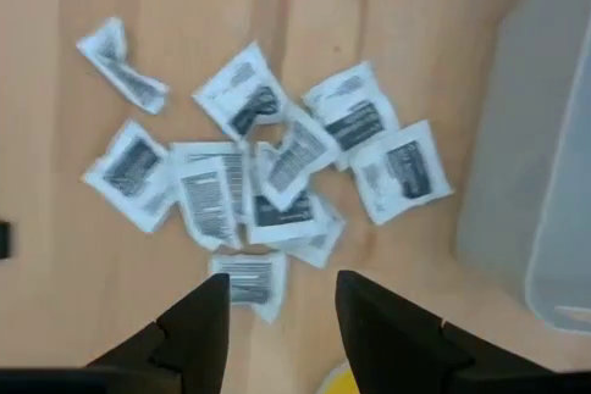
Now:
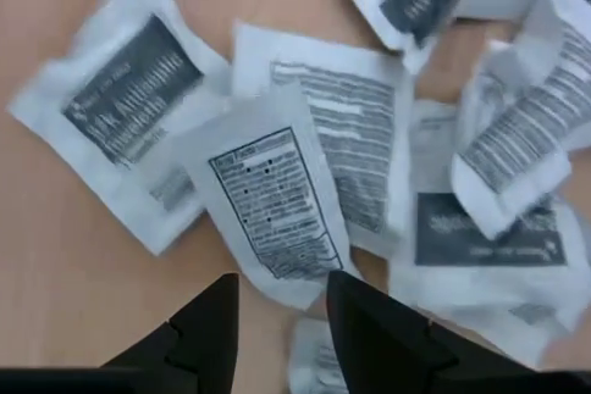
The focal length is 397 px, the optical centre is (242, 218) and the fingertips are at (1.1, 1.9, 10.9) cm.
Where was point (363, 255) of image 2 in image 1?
[239, 225]
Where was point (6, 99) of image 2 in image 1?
[79, 175]
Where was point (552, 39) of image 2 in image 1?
[294, 131]
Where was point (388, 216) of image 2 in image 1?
[244, 207]
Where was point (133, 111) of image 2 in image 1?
[132, 175]
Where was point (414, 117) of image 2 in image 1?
[251, 166]
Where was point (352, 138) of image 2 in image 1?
[224, 179]
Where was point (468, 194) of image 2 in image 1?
[270, 195]
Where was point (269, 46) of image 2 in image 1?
[186, 149]
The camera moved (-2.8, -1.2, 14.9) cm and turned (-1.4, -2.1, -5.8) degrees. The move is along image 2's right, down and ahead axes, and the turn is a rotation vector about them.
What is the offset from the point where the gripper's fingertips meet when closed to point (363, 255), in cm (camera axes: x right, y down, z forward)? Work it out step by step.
Match in image 1: (239, 225)
Lens distortion: small
Without the rotation = (239, 225) rotated by (1.4, 2.1, 5.8) degrees = (253, 216)
Disparity in x = 253 - 363 = -110 px
Pixels from centre = 253 - 242 = 11 px
Depth = (focal length * move right - pixels from centre * move ahead) / disparity = (397 * (-2.8) - 11 * 14.9) / (-110) = (-1111.6 - 163.9) / (-110) = -1275.5 / (-110) = 11.6 cm
Right of the camera = (x - centre x) * depth / focal length = (363 - 242) * 11.6 / 397 = 3.5 cm
Down from the camera = (y - centre y) * depth / focal length = (255 - 218) * 11.6 / 397 = 1.1 cm
From the fingertips = (right, down, depth) - fingertips = (3.5, 1.1, 11.6) - (1.1, 1.9, 10.9) = (2.4, -0.8, 0.7) cm
Would closing now pinch that exact spot? maybe
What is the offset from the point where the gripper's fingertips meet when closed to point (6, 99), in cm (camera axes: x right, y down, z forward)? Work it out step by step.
Match in image 1: (79, 175)
Lens distortion: small
Without the rotation = (79, 175) rotated by (1.4, 2.1, 5.8) degrees = (101, 150)
Disparity in x = 101 - 6 = 95 px
Pixels from centre = 101 - 242 = -141 px
Depth = (focal length * move right - pixels from centre * move ahead) / disparity = (397 * (-2.8) - (-141) * 14.9) / 95 = (-1111.6 - (-2100.9)) / 95 = 989.3 / 95 = 10.4 cm
Right of the camera = (x - centre x) * depth / focal length = (6 - 242) * 10.4 / 397 = -6.2 cm
Down from the camera = (y - centre y) * depth / focal length = (99 - 218) * 10.4 / 397 = -3.1 cm
From the fingertips = (right, down, depth) - fingertips = (-6.2, -3.1, 10.4) - (1.1, 1.9, 10.9) = (-7.3, -5.0, -0.5) cm
Would closing now pinch that exact spot? no
